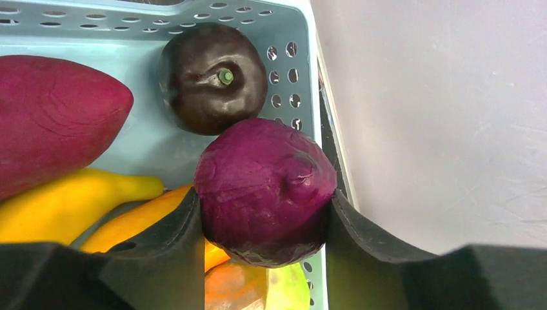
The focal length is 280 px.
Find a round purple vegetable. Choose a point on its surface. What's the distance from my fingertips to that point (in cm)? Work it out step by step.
Where the fingertips would meet: at (270, 193), depth ≈ 14.9 cm
Round purple vegetable: at (264, 183), depth ≈ 10.3 cm
Forward = object depth - fingertip depth = 10.3 - 14.9 = -4.6 cm
Right of the fingertips ≈ -0.1 cm
Down from the fingertips ≈ -1.0 cm
Straight-line distance = √(forward² + right² + down²) = √((-4.6)² + (-0.1)² + (-1.0)²) = 4.7 cm
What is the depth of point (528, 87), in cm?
23.4
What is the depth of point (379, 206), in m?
0.42
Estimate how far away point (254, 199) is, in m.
0.10
